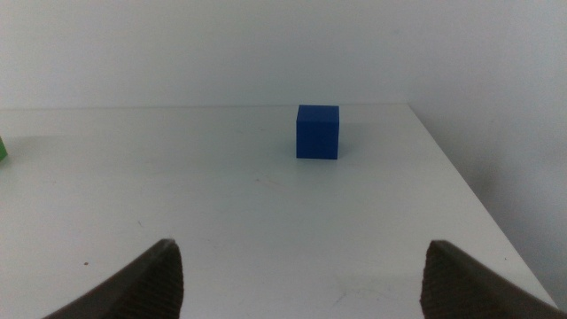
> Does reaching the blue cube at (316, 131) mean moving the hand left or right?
Should be right.
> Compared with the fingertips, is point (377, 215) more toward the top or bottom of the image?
Point (377, 215) is nearer the top of the image than the fingertips.
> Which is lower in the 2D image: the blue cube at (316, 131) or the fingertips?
In the 2D image, the fingertips appear lower than the blue cube at (316, 131).
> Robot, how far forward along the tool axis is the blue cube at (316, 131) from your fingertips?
About 0.352 meters, forward only.
